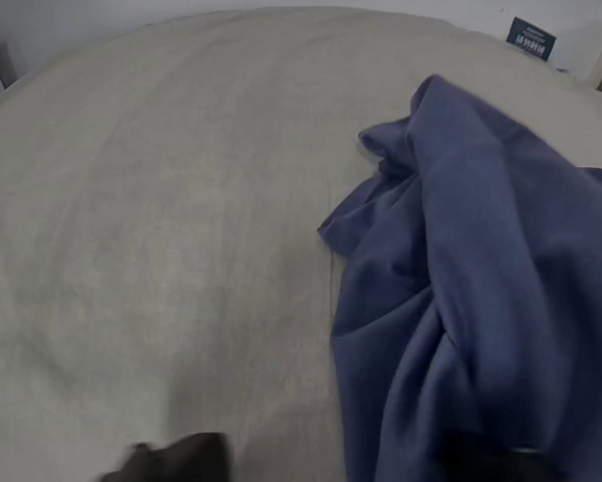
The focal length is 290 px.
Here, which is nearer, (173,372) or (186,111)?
(173,372)

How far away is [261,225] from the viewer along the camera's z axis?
0.160 meters

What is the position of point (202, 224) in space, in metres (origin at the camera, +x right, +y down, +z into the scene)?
(-0.056, -0.011, 0.161)

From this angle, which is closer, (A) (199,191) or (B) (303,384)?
(B) (303,384)

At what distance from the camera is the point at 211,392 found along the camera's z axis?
11.0 centimetres

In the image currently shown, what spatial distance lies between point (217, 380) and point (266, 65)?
31.5cm

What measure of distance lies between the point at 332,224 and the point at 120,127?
0.227 meters

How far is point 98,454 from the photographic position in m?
0.090

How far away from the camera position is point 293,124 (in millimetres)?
217

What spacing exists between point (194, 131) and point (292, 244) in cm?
13.6

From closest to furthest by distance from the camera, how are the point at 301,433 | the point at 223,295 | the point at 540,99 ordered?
the point at 301,433, the point at 223,295, the point at 540,99

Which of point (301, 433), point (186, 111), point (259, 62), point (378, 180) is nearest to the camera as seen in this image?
point (301, 433)

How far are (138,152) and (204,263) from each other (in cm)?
12.8

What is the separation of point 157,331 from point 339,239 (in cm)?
10.1

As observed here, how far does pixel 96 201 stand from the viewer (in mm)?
179

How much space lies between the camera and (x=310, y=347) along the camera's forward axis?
0.121 meters

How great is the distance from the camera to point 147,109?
9.73 inches

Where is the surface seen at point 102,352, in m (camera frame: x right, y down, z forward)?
(-0.102, 0.049, 0.119)

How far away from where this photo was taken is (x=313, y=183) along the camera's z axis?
17.8 cm

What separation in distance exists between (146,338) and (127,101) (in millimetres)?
271

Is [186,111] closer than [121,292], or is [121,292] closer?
[121,292]

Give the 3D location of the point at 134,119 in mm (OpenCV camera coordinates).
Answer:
(-157, -121, 239)

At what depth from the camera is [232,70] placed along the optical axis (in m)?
0.288
